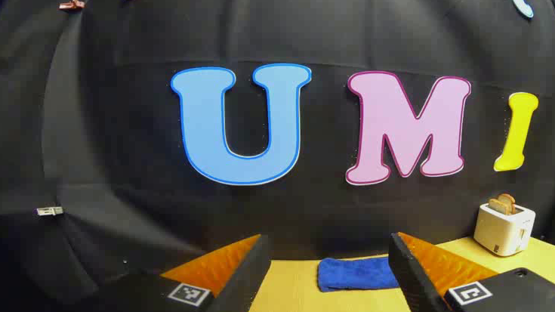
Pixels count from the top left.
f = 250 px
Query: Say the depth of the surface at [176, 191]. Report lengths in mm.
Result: 632
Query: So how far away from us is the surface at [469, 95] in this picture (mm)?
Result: 489
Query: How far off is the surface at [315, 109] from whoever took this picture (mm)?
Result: 549
